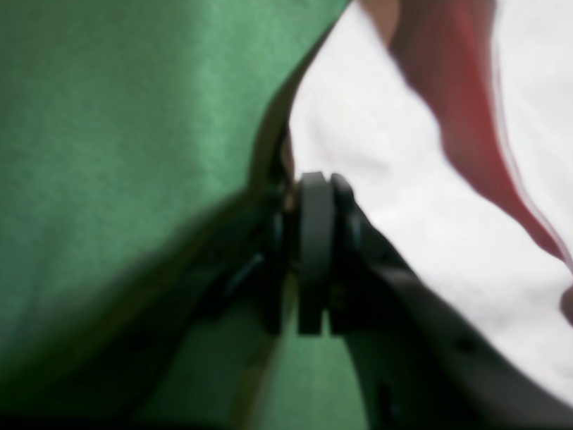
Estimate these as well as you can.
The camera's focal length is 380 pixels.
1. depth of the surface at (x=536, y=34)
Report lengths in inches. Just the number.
6.1
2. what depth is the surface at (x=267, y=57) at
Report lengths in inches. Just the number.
4.3
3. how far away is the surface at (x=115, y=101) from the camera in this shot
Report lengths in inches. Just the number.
3.7
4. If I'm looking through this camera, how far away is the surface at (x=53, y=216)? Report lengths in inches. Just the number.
3.6
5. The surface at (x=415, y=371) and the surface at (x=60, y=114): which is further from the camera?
surface at (x=60, y=114)
